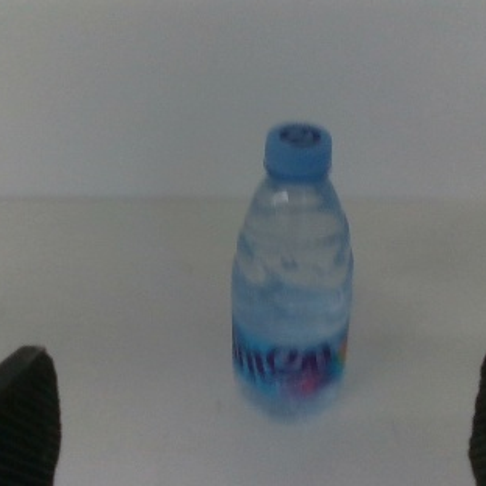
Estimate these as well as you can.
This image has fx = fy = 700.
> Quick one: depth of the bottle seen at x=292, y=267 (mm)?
361 millimeters
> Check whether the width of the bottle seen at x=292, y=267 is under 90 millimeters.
yep
